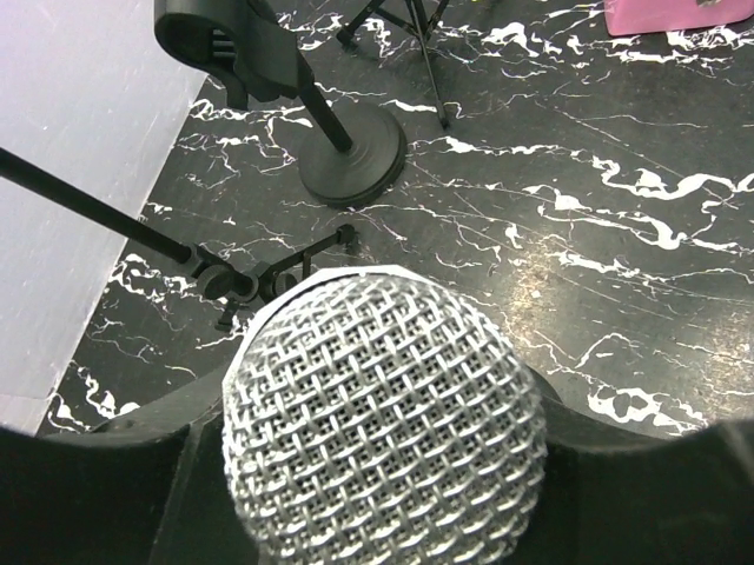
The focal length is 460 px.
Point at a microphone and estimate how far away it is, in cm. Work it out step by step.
Location: (383, 434)
Endpoints: (225, 414), (543, 414)
Size in the image = 543 - 225 = 318 px
Physical size ≈ 5.1 cm
Depth = focal length × physical size / size in the image = 460 × 5.1 / 318 = 7.4 cm
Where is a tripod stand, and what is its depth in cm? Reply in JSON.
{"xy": [422, 26], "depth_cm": 43.8}
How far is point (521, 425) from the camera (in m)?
0.069
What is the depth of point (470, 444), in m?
0.068
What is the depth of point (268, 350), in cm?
7.7
